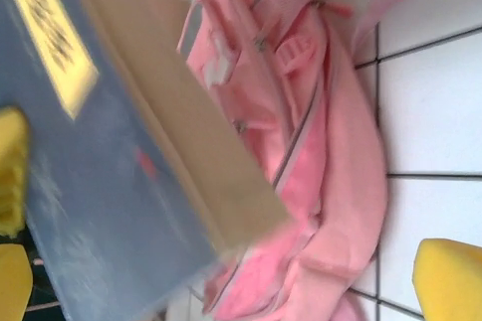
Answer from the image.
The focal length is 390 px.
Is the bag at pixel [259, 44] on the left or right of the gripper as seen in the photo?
The bag at pixel [259, 44]? right.
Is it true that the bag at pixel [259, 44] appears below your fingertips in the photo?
No.
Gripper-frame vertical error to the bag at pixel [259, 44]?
In the tool frame, the vertical correction needed to align with the bag at pixel [259, 44] is 3.7 centimetres down.
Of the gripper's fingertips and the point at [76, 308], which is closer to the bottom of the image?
The point at [76, 308] is nearer the bottom of the image than the gripper's fingertips.
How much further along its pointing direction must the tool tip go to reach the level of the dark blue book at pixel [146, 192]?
Roughly 3.0 centimetres ahead of the tips.
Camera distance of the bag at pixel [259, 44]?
The camera is 39.3 centimetres from the bag at pixel [259, 44].
